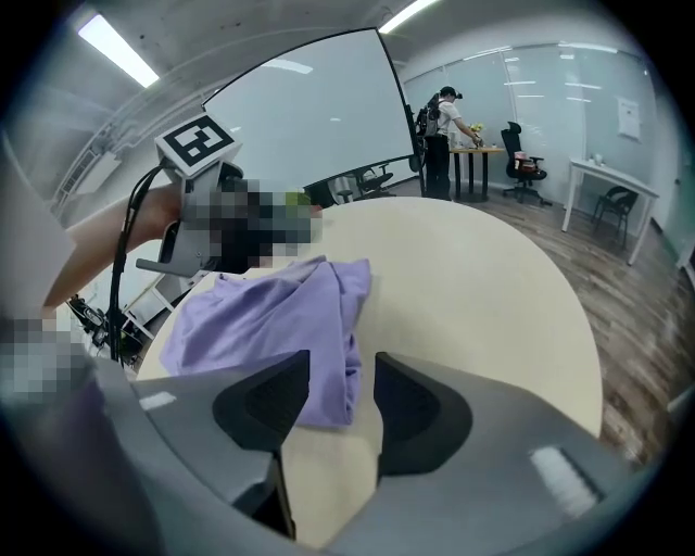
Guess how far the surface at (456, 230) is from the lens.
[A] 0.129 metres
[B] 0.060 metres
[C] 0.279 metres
[C] 0.279 metres
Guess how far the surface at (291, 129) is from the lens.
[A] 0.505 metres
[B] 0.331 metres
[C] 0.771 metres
[C] 0.771 metres
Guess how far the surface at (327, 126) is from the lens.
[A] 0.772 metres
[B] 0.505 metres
[A] 0.772 metres
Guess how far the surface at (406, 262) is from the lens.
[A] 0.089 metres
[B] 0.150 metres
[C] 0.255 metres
[C] 0.255 metres
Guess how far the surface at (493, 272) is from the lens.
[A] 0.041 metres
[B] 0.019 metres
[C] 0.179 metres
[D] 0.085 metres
[C] 0.179 metres
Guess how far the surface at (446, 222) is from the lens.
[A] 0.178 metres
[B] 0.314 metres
[B] 0.314 metres
